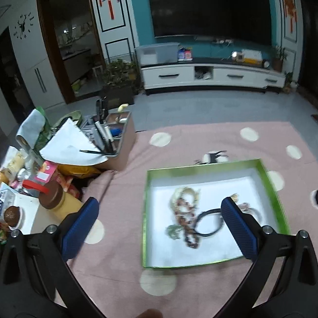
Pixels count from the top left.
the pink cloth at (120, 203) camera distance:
35.8 centimetres
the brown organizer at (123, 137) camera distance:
41.4 centimetres
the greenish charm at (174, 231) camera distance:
29.0 centimetres
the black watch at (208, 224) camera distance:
29.5 centimetres
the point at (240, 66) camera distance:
136.7 centimetres
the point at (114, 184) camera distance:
39.9 centimetres
